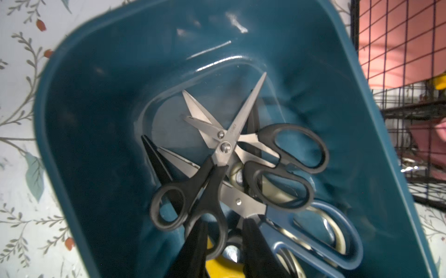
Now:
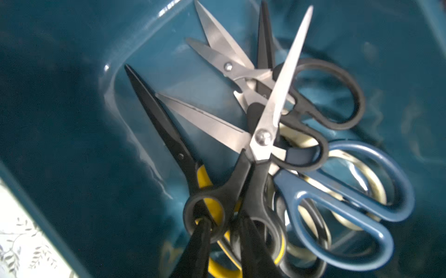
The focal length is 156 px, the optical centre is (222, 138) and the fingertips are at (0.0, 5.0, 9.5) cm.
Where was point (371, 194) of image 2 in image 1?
[335, 245]
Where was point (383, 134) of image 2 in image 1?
[350, 203]
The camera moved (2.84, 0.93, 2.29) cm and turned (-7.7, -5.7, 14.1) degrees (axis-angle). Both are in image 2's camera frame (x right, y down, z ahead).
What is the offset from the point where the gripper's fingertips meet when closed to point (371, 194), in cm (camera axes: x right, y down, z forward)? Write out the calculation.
Same point in image 1: (335, 245)
Lens distortion: small
With the camera's turn undone = (335, 245) rotated by (7.7, 5.7, -14.1) degrees = (373, 192)
Disparity in x = 373 - 371 = 2 px, too small to triangulate
Depth ≈ 10.8 cm
Right of the camera ≈ 10.3 cm
Down from the camera ≈ 3.6 cm
From the fingertips = (right, down, depth) - fingertips = (10.3, 3.6, 10.8) - (0.0, 5.0, 9.5) = (10.3, -1.4, 1.3) cm
If I closed now, would that point be between the fingertips? no
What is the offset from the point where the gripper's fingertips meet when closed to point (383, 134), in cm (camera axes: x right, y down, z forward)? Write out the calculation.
Same point in image 1: (350, 203)
Lens distortion: small, but non-square pixels can throw off triangulation
Depth ≈ 9.3 cm
Right of the camera = (x - centre x) · depth / focal length = (383 - 222) · 9.3 / 156 = 9.6 cm
Down from the camera = (y - centre y) · depth / focal length = (134 - 138) · 9.3 / 156 = -0.2 cm
From the fingertips = (right, down, depth) - fingertips = (9.6, -0.2, 9.3) - (0.0, 5.0, 9.5) = (9.6, -5.2, -0.2) cm
If I closed now, would that point be between the fingertips? no
